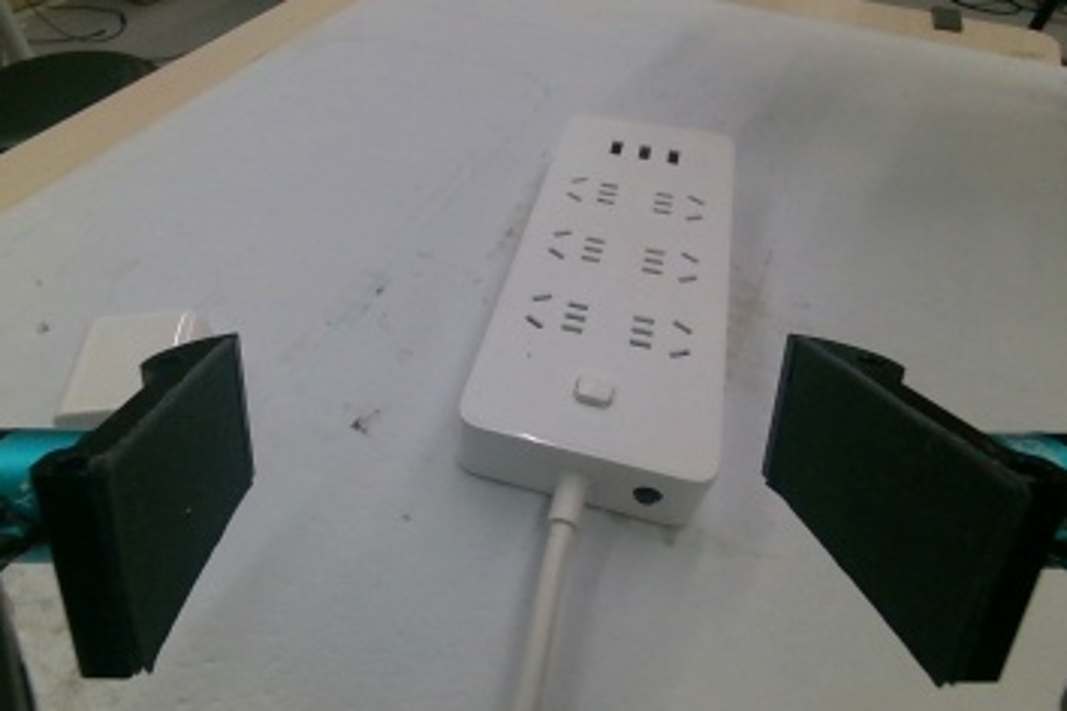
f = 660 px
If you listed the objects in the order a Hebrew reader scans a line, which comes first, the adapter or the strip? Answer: The strip
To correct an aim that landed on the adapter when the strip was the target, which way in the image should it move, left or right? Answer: Right
